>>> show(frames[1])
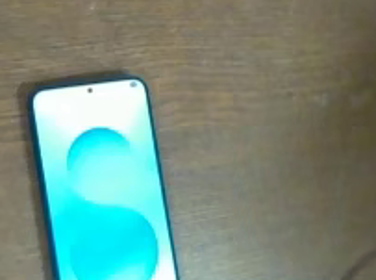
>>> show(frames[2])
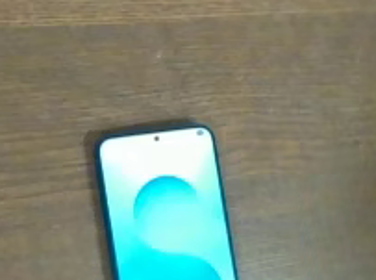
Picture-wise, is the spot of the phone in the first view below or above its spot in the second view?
above
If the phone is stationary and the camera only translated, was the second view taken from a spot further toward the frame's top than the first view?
yes
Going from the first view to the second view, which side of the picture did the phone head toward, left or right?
right
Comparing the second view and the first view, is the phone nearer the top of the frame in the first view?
yes
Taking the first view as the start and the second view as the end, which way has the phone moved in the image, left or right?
right
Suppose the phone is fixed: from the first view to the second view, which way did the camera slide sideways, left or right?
left
